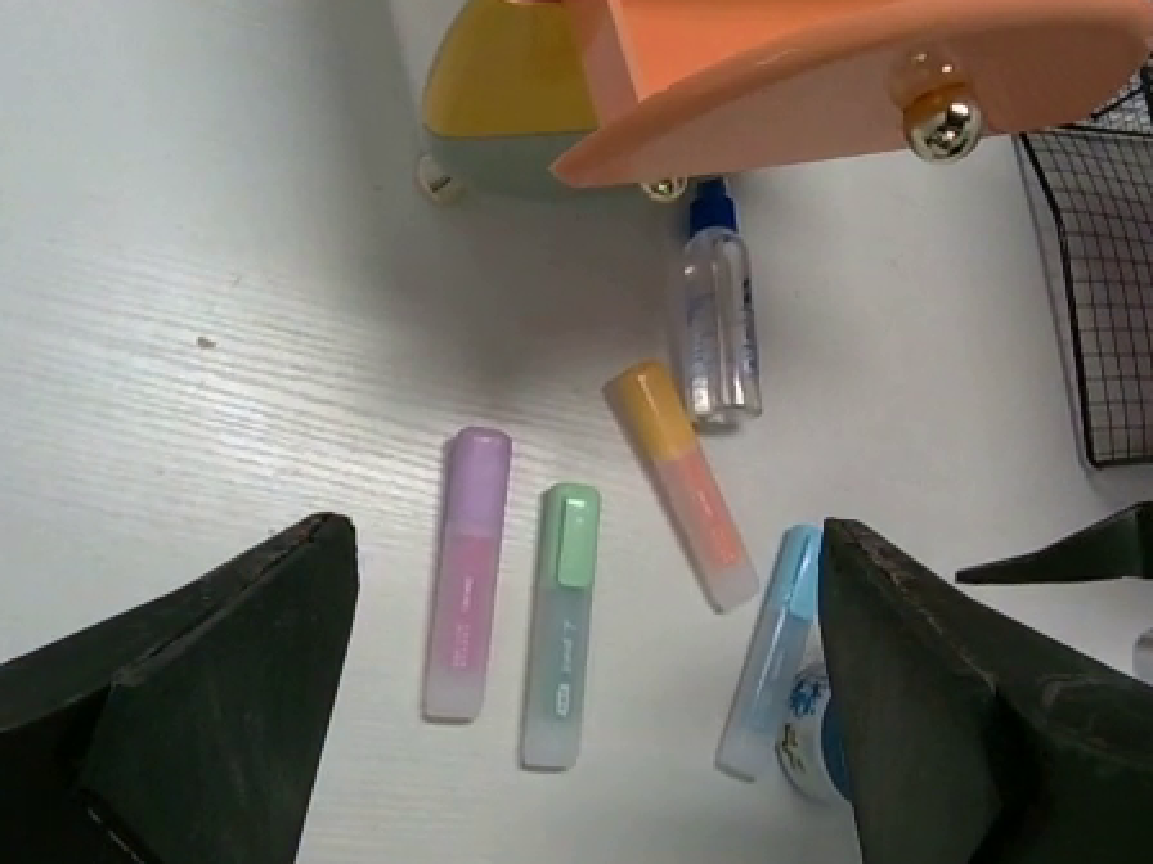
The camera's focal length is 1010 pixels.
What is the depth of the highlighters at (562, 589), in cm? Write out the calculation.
Real size ≈ 11.8 cm
Edges: (546, 769), (572, 485)
Apparent size = √((572 - 546)² + (769 - 485)²) = 285 px
Depth = focal length · real size / apparent size = 1010 · 11.8 / 285 = 41.8 cm
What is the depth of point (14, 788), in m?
0.067
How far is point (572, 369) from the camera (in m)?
0.461
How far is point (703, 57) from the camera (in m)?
0.296
